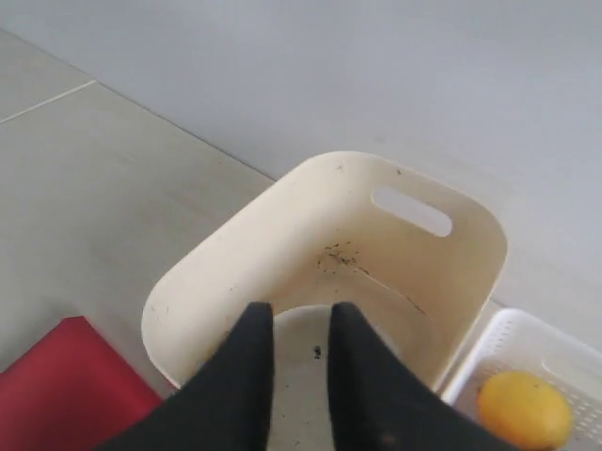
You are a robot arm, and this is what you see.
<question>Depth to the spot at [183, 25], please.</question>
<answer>About 53.6 cm.</answer>
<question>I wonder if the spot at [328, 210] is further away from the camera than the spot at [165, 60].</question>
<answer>nope</answer>
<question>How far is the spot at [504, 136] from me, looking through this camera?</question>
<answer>About 36.4 cm.</answer>
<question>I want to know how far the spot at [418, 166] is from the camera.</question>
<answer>Close to 43.5 cm.</answer>
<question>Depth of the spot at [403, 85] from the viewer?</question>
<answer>Somewhere near 39.4 cm.</answer>
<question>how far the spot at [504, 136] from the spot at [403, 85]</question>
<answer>approx 9.2 cm</answer>
